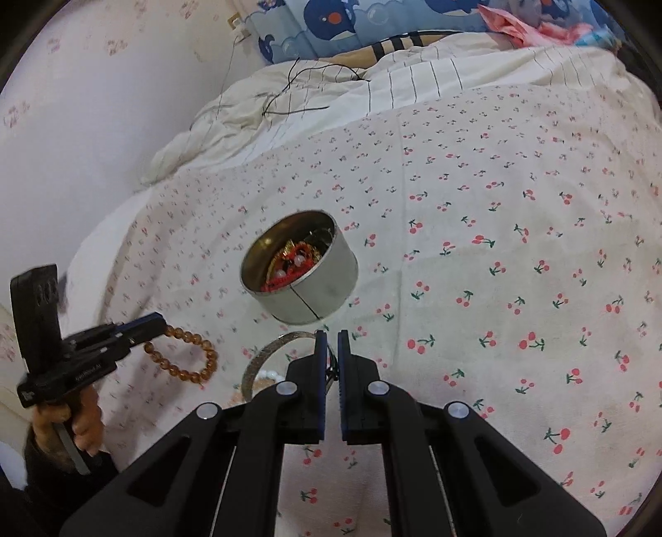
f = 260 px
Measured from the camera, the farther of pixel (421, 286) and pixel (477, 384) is pixel (421, 286).
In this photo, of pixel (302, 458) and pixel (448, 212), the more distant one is pixel (448, 212).
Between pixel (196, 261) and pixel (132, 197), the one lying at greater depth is pixel (132, 197).
